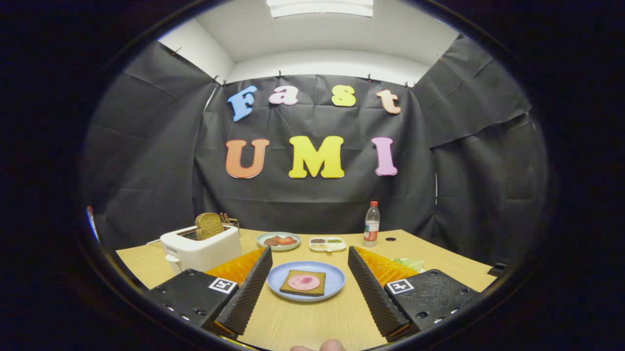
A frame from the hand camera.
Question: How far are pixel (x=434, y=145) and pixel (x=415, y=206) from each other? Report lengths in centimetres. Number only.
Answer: 60.9

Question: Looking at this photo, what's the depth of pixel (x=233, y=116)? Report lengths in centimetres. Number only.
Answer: 104.7

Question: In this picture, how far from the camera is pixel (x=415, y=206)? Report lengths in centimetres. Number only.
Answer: 104.2

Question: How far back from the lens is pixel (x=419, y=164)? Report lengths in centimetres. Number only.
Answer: 106.4

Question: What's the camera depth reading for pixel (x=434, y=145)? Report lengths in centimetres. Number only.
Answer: 100.4

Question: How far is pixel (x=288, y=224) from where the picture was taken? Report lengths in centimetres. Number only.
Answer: 98.7

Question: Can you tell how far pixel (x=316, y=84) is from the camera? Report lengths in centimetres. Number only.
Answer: 111.0

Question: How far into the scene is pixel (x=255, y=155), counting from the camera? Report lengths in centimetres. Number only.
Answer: 103.5

